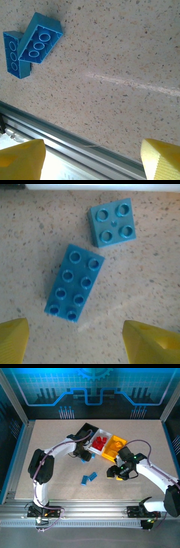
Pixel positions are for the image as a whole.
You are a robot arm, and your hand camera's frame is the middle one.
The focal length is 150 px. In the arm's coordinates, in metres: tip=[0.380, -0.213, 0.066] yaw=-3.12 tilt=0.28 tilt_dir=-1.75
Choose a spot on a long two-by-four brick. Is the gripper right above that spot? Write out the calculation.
Long two-by-four brick: pixel (74, 283)
Where the gripper would land: (73, 306)
Gap right in the picture ≈ 0.001 m
Gap up in the picture ≈ 0.021 m
Picture right, in the arm's axes = (cos(yaw), sin(yaw)) = (cos(-3.12), sin(-3.12)) = (-1.000, -0.022)
Picture up, in the arm's axes = (-sin(yaw), cos(yaw)) = (0.022, -1.000)
Move = gap right · picture right + gap up · picture up = 0.001 · (-1.000, -0.022) + 0.021 · (0.022, -1.000) = (-0.001, -0.021) m
New position = tip + move = (0.380, -0.213) + (-0.001, -0.021) = (0.379, -0.234) m
Distance to move = √((-0.001)² + (-0.021)²) = 0.021 m
Lined up (within 0.02 m)? 0.021 ≥ 0.02, so no
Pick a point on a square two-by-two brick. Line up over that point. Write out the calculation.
Square two-by-two brick: pixel (112, 221)
Where the gripper would land: (73, 306)
Gap right in the picture ≈ 0.032 m
Gap up in the picture ≈ 0.069 m
Picture right, in the arm's axes = (cos(yaw), sin(yaw)) = (cos(-3.12), sin(-3.12)) = (-1.000, -0.022)
Picture up, in the arm's axes = (-sin(yaw), cos(yaw)) = (0.022, -1.000)
Move = gap right · picture right + gap up · picture up = 0.032 · (-1.000, -0.022) + 0.069 · (0.022, -1.000) = (-0.030, -0.070) m
New position = tip + move = (0.380, -0.213) + (-0.030, -0.070) = (0.350, -0.283) m
Distance to move = √((-0.030)² + (-0.070)²) = 0.076 m
Already lined up (within 0.02 m)? 0.076 ≥ 0.02, so no
